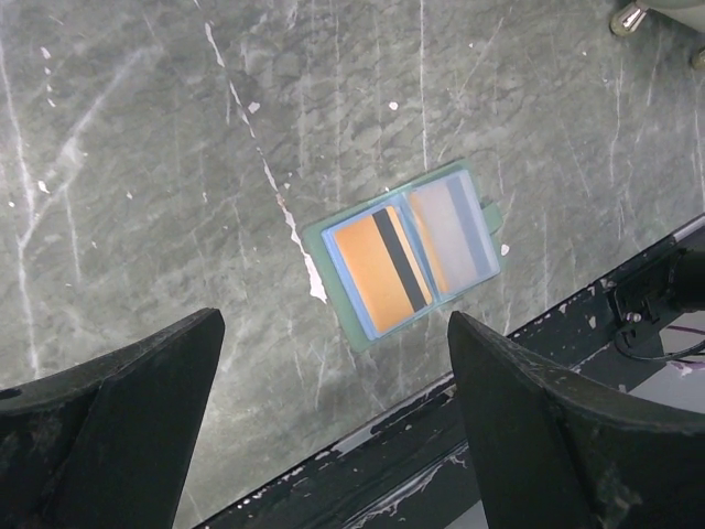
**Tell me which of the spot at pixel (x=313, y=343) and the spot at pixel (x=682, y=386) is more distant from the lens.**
From the camera's viewpoint, the farther of the spot at pixel (x=313, y=343) and the spot at pixel (x=682, y=386) is the spot at pixel (x=682, y=386).

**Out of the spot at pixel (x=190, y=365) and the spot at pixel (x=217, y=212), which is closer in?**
Of the two, the spot at pixel (x=190, y=365) and the spot at pixel (x=217, y=212), the one nearest the camera is the spot at pixel (x=190, y=365).

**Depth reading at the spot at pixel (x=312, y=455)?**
The distance from the camera to the spot at pixel (x=312, y=455) comes out to 12.9in.

